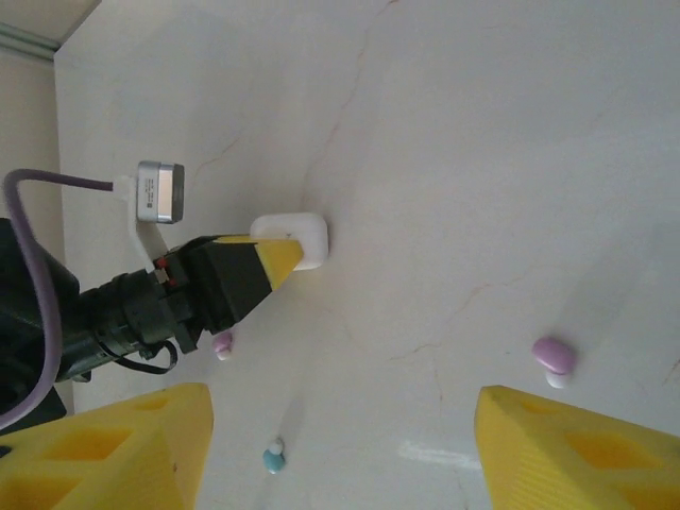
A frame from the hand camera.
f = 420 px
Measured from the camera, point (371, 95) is 0.308 meters away.
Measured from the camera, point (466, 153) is 0.264 meters away.
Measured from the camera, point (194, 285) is 0.285 meters away.
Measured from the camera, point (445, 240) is 0.274 meters away.
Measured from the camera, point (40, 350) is 0.270 meters away.
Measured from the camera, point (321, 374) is 0.343 meters away.
